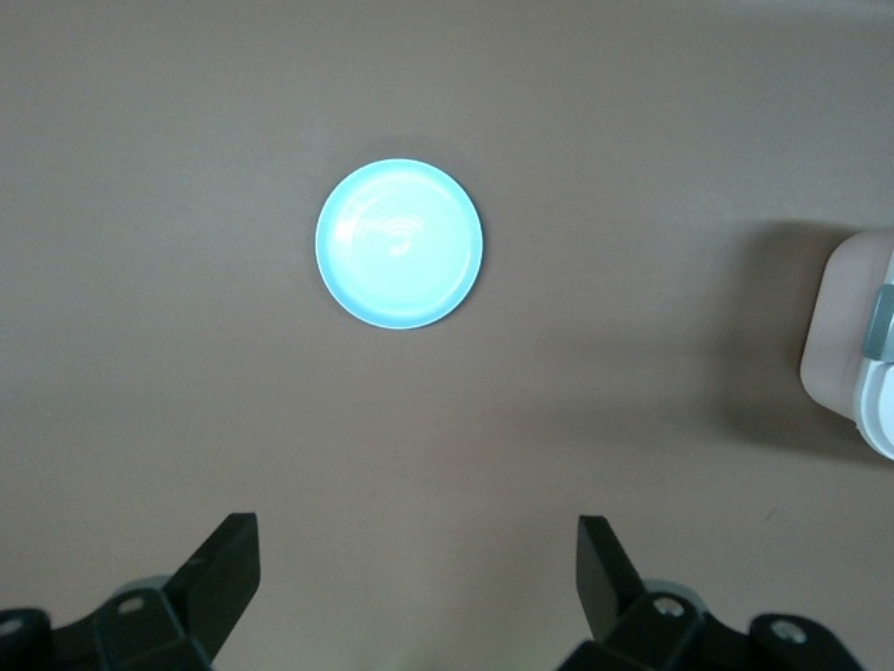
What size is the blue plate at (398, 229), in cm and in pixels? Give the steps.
True size ≈ 18.4 cm
Edges: (399, 160), (399, 327)
Size in pixels = 327 - 160 = 167 px
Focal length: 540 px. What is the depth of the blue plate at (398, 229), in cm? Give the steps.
Depth = focal length × true size / size in pixels = 540 × 18.4 / 167 = 59.5 cm
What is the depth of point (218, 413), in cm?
65.1
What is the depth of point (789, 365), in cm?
61.3
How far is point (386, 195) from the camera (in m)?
0.600
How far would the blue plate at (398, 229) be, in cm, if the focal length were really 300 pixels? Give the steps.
Depth = focal length × true size / size in pixels = 300 × 18.4 / 167 = 33.1 cm
